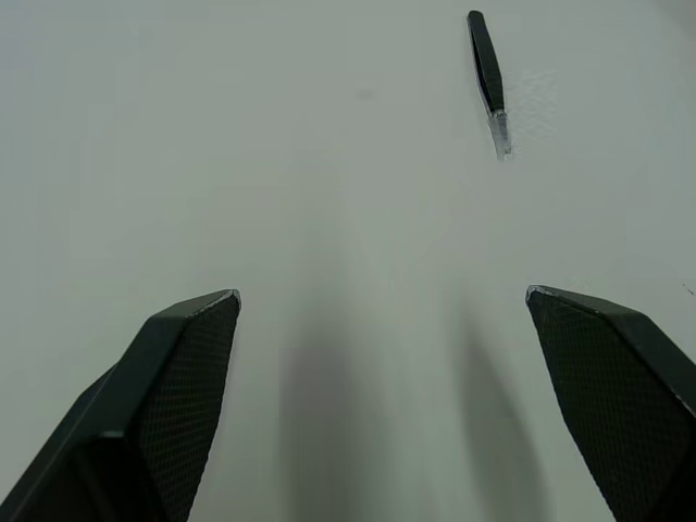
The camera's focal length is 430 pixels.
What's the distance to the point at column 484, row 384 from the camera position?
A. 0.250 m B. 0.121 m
B

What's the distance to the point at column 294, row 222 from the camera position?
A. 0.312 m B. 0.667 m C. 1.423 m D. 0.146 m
D

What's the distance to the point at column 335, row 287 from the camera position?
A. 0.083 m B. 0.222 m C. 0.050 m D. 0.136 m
D

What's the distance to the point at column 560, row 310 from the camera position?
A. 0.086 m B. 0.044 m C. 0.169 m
A

